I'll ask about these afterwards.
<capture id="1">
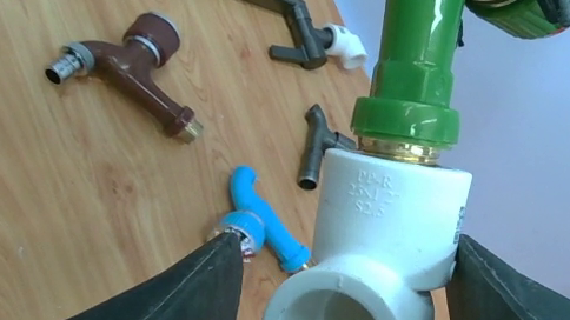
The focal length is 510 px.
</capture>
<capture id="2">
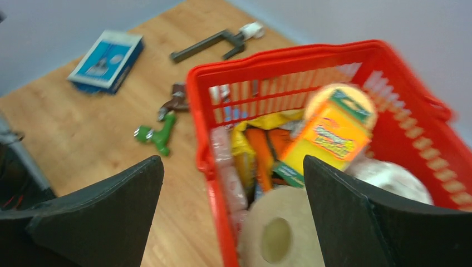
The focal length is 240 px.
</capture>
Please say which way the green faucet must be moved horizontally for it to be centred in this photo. Right
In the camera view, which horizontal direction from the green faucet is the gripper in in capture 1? Left
